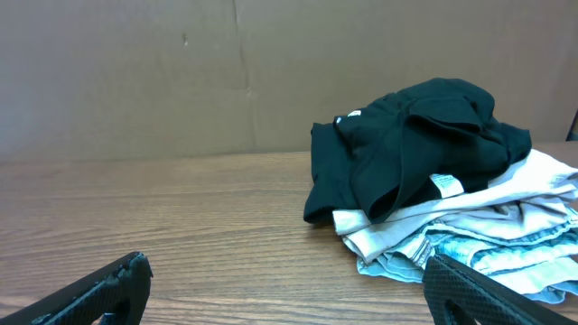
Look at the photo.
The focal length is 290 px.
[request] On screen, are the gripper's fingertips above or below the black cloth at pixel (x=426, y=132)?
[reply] Below
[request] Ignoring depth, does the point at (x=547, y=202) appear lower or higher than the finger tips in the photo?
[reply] Higher
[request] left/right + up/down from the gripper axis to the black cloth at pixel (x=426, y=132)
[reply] Right by 14.1 cm; down by 2.5 cm
